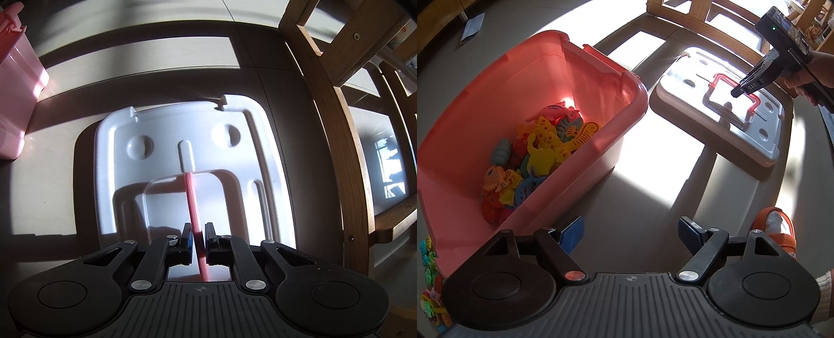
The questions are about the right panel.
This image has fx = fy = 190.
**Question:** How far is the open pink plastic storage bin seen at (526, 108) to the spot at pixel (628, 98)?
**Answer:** Around 18.7 centimeters, point to point.

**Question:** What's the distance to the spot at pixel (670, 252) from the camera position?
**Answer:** The spot at pixel (670, 252) sits about 27.5 centimeters away.

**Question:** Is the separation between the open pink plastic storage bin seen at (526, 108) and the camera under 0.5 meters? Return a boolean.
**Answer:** True

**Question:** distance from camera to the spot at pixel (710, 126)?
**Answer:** The depth is 32.9 centimeters.

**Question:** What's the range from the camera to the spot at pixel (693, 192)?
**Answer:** I'd say 30.2 centimeters.

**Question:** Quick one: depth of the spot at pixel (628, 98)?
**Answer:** Around 17.7 centimeters.

